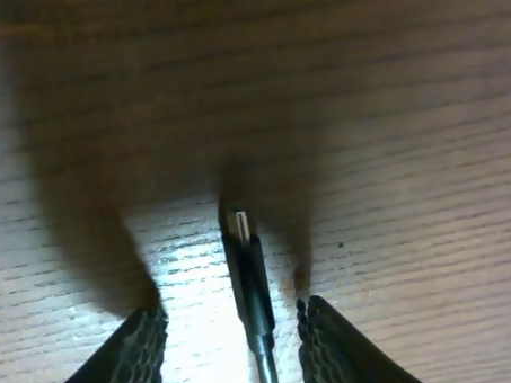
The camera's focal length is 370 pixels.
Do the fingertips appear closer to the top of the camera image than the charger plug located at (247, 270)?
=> No.
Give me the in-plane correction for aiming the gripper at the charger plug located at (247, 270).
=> Approximately 0.7 centimetres right and 2.1 centimetres up.
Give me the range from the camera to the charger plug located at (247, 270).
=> 8.6 centimetres from the camera.
